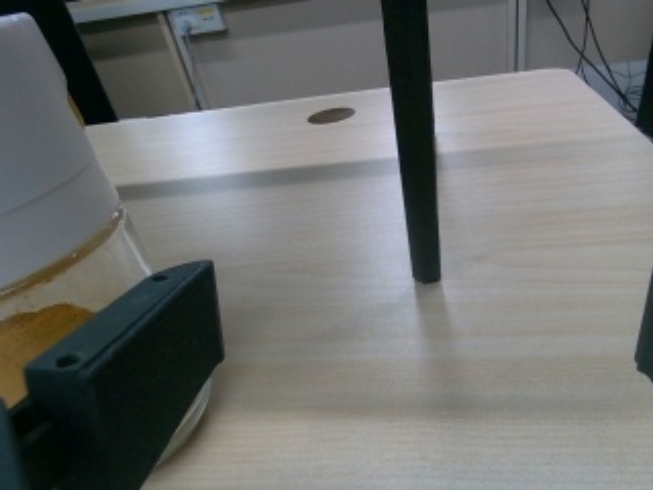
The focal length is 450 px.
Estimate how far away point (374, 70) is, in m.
1.57
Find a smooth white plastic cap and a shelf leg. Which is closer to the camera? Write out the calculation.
Smooth white plastic cap: at (17, 164), depth ≈ 9.0 cm
Shelf leg: at (411, 143), depth ≈ 13.8 cm
Depths: 9.0 < 13.8
Closer: smooth white plastic cap
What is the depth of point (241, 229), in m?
0.24
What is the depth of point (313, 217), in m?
0.24
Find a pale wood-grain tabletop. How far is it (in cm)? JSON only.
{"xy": [527, 184], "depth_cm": 23.8}
